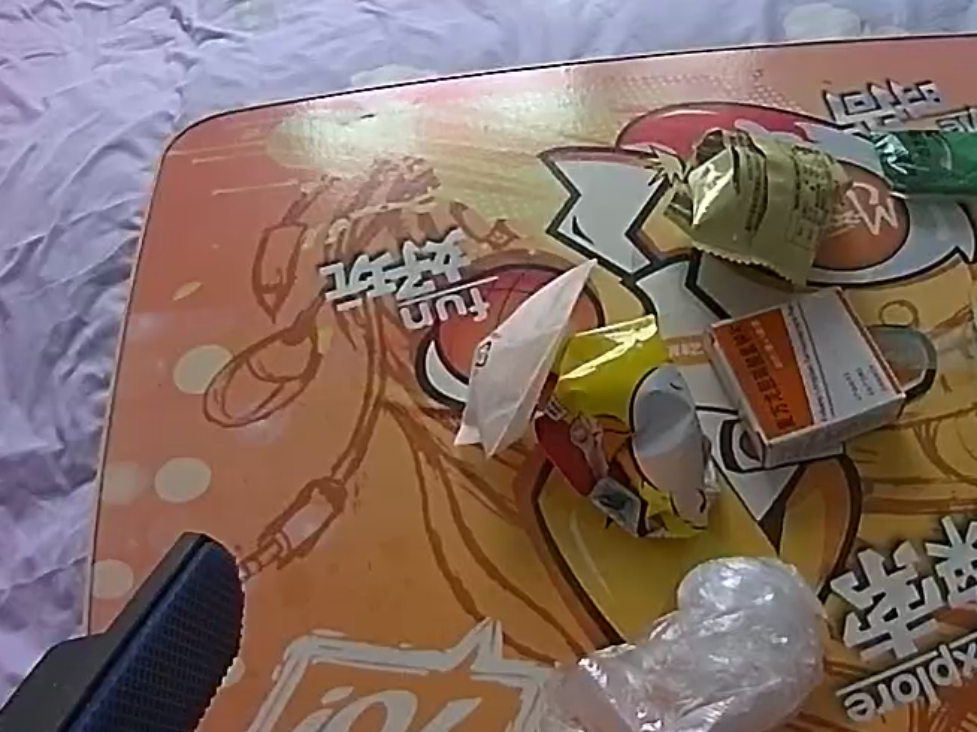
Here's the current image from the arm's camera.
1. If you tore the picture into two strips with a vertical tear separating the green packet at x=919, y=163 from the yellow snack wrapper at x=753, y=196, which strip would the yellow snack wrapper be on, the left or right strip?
left
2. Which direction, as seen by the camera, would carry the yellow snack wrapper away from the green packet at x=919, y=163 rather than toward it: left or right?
left
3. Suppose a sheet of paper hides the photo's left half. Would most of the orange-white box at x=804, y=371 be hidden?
no
